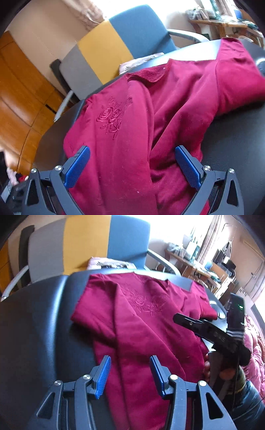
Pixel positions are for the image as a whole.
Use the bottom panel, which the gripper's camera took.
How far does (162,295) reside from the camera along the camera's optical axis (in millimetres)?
263

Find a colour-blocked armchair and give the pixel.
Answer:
(106, 241)

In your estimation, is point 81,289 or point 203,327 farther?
point 81,289

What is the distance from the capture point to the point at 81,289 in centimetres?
26.9

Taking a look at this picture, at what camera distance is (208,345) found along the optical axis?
0.244 m

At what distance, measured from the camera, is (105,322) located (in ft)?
0.652

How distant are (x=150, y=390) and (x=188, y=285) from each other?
0.558 metres

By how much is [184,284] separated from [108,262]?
22.64 inches

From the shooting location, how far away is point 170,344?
205 millimetres

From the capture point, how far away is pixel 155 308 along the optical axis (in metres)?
0.252

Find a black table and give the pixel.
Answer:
(38, 331)

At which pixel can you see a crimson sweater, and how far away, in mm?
[142,321], 206 mm

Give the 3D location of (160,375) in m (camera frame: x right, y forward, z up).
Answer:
(0.027, 0.081, -0.040)

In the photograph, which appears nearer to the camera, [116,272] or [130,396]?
[130,396]

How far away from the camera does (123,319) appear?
0.203 meters

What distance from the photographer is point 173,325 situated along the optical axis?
0.722 ft

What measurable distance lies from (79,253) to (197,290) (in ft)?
2.923

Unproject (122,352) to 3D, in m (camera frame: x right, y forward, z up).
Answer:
(-0.013, 0.174, -0.038)

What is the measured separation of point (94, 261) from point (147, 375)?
84.3 centimetres

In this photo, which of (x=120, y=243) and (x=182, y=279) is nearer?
(x=182, y=279)
